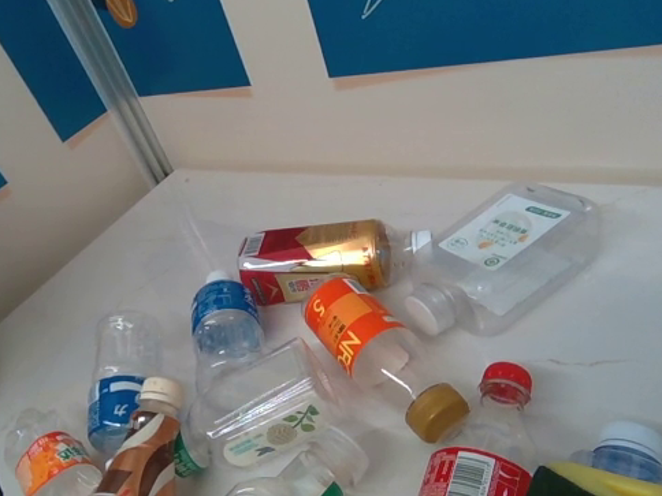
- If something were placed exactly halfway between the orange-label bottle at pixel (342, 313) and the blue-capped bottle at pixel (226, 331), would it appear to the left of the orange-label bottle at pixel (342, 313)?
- yes
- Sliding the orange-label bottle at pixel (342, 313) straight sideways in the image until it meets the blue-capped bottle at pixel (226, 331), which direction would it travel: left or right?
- left
